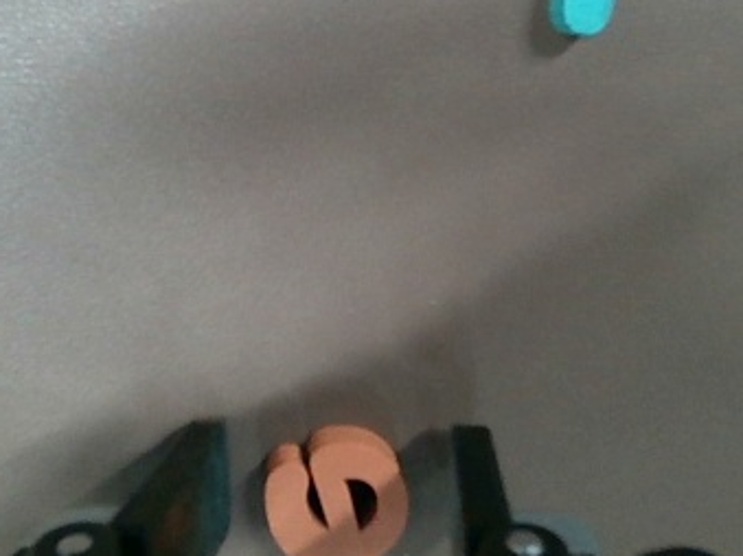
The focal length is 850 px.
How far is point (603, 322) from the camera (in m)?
0.16
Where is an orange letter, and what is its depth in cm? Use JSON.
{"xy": [334, 497], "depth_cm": 15.1}
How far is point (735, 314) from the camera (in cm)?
16.5
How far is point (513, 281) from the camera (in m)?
0.16
